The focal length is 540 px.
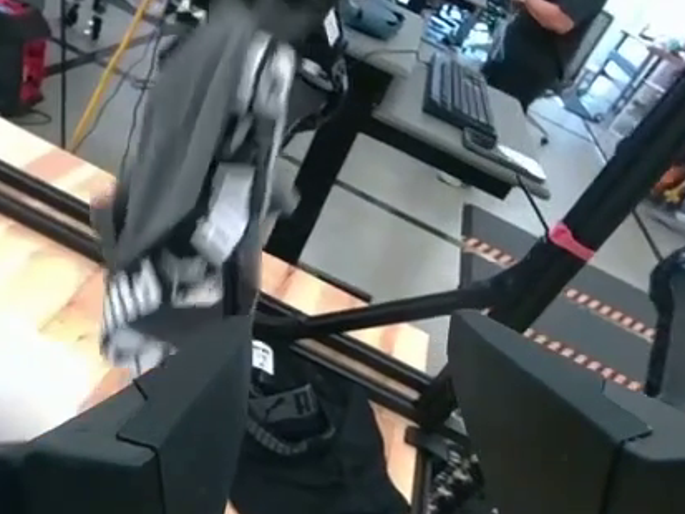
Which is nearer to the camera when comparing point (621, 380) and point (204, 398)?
point (204, 398)

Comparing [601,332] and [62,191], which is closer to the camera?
[62,191]

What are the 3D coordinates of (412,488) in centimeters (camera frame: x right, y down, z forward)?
(7.8, 26.5, 62.4)

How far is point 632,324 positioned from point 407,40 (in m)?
2.324

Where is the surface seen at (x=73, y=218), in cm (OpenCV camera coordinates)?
(-36.8, -5.3, 70.8)

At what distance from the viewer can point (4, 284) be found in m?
0.587

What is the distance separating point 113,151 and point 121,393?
2240 millimetres

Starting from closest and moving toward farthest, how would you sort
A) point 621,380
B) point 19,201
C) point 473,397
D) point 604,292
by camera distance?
1. point 473,397
2. point 19,201
3. point 621,380
4. point 604,292

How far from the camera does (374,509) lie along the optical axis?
0.556 metres

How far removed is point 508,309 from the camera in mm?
590

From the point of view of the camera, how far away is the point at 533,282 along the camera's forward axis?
1.856ft

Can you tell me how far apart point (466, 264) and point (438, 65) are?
1.539 m

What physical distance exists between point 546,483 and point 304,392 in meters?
0.513

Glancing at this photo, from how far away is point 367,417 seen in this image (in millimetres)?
646

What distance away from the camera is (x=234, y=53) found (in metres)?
0.316

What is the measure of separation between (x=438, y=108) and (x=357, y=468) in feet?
2.282

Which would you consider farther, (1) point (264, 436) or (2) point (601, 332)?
(2) point (601, 332)

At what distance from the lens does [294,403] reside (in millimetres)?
565

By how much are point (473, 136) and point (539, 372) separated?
99.0 cm

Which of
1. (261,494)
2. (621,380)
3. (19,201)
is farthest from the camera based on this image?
(621,380)

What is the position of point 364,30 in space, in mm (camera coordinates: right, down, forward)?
(38, -419, 990)

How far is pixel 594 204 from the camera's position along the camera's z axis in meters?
0.511

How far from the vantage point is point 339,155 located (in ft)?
3.355
